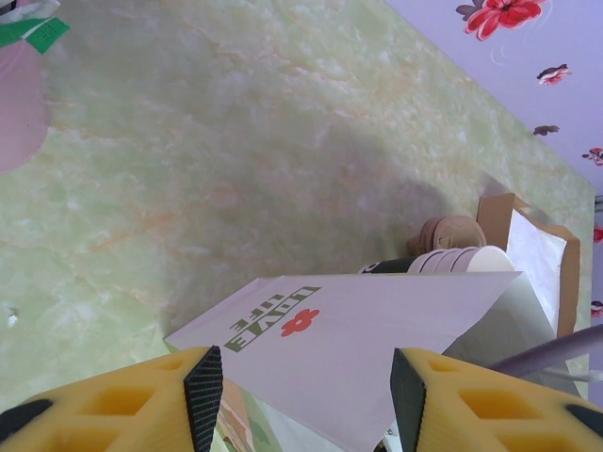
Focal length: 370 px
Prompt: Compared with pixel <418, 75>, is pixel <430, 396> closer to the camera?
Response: Yep

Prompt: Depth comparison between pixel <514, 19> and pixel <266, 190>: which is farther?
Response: pixel <514, 19>

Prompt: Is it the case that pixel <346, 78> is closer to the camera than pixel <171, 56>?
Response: Nope

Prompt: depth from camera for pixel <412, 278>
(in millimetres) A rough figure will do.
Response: 214

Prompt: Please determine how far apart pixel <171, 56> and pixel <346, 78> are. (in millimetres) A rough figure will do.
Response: 222

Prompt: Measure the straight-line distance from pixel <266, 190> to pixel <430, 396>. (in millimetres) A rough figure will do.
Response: 346

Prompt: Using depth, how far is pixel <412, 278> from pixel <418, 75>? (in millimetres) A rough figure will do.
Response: 442

